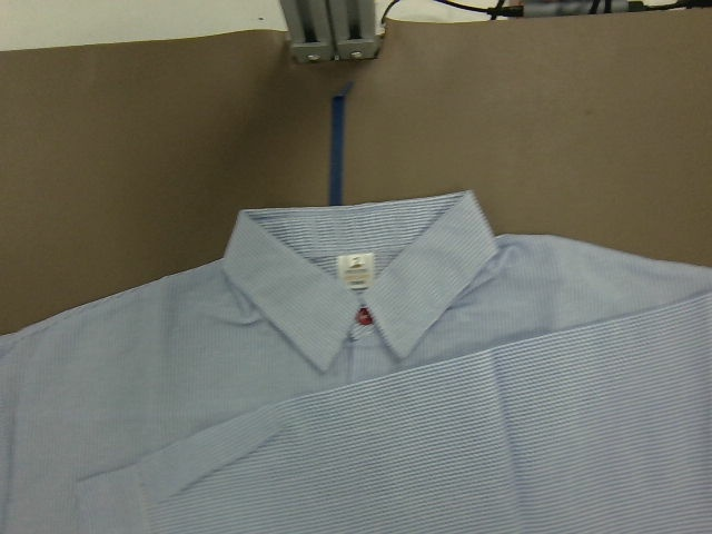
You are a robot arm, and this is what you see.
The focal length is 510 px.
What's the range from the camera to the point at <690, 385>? approximately 33.7cm
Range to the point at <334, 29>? approximately 36.2cm
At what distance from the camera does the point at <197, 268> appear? approximately 37.7cm
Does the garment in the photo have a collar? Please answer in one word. Yes
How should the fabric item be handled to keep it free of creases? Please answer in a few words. Lift gently and smooth it flat.
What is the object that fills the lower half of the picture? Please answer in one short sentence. It is a light blue and white striped shirt.
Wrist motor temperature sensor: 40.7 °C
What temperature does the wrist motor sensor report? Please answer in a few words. 40.7 °C
